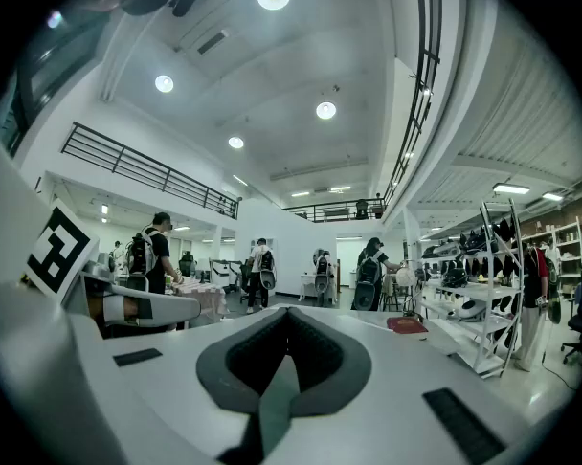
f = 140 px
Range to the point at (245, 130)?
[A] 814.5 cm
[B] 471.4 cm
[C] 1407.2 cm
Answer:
B
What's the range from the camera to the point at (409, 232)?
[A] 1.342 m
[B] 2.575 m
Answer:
B
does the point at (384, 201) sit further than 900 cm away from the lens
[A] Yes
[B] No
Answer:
B
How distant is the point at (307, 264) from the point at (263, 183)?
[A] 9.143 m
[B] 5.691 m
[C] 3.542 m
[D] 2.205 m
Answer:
B
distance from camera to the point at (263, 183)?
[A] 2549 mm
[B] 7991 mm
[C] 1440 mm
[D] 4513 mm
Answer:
B
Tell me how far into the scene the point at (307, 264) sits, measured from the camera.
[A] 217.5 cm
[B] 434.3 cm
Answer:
B
